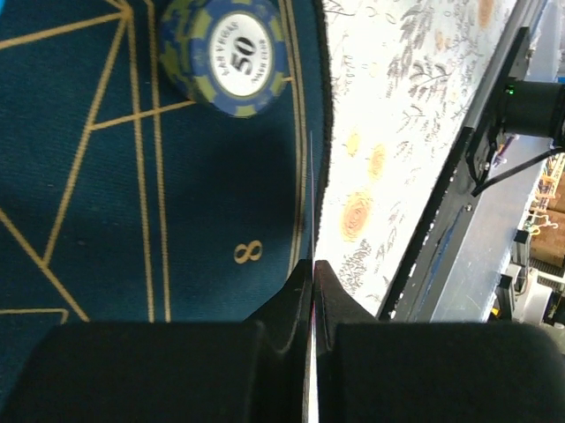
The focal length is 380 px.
I need to know: is pixel column 421, row 114 nearer the camera than pixel column 230, row 212 is? True or false?
false
Is it more than 200 centimetres from the camera to pixel column 514, row 313? True or false?
false
Looking at this photo, would you say pixel column 240, row 250 is nearer to the camera than pixel column 112, row 315? True or false?
false
distance from camera to pixel column 444, row 178? Roughly is fine. Say it as you would aloud.
forty centimetres
In three-dimensional space, how far apart are pixel column 112, row 315 and pixel column 240, row 250? Roughly is fine. Say it as you would aloud.
six centimetres
camera to pixel column 298, row 132 distance pls
Roughly is fine. Say it as you would aloud.
nineteen centimetres
Kindly provide the distance between pixel column 444, row 178 and pixel column 230, row 212. Roughly is fine. Say it as you would aloud.
thirty centimetres
